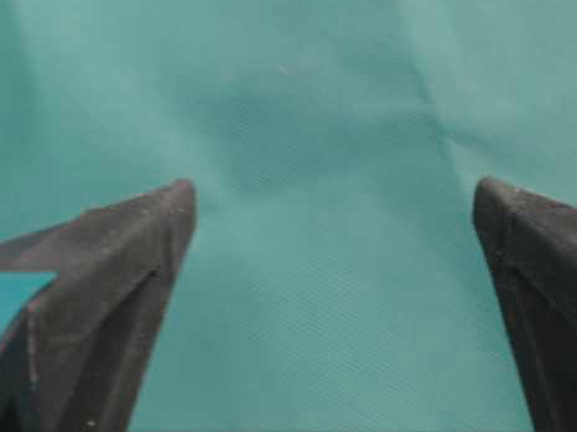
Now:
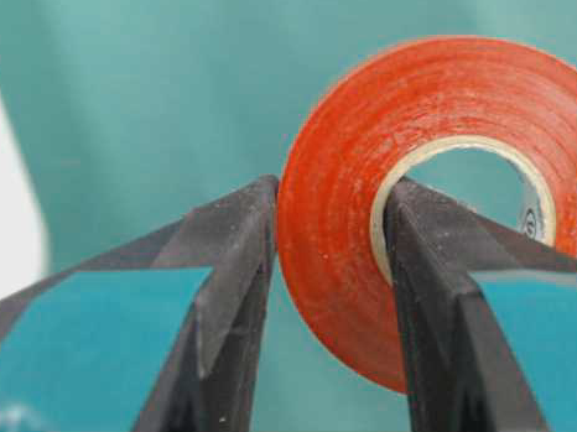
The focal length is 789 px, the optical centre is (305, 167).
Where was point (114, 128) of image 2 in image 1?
out of view
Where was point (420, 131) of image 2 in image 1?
out of view
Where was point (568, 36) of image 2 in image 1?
out of view
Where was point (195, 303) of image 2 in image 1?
on the gripper
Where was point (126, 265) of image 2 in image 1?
on the gripper
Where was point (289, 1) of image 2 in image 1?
out of view
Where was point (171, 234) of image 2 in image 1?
on the gripper
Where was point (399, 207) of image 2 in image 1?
on the gripper
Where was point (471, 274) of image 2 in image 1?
on the gripper
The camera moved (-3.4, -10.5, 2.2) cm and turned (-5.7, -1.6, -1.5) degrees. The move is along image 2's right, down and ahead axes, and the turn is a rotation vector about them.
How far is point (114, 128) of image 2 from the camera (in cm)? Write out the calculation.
Match in image 1: out of view, so can't triangulate
Depth ≈ 25.4 cm
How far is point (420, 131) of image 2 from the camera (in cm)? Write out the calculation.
Match in image 1: out of view, so can't triangulate
Depth ≈ 14.0 cm
